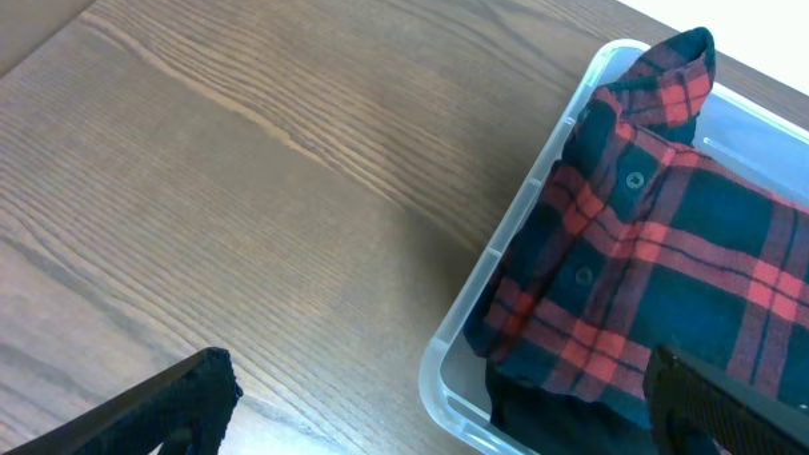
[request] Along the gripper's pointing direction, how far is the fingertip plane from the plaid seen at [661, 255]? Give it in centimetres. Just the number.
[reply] 15.0
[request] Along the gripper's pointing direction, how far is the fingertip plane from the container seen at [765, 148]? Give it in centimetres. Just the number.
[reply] 21.7
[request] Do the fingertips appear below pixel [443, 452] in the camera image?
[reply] no
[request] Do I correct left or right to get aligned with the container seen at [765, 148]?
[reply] right
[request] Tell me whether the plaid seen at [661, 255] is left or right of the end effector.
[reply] right
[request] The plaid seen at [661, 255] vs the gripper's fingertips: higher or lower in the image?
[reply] higher
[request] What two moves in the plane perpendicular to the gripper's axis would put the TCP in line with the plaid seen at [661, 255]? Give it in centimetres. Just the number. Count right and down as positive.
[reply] [13.9, 6.2]
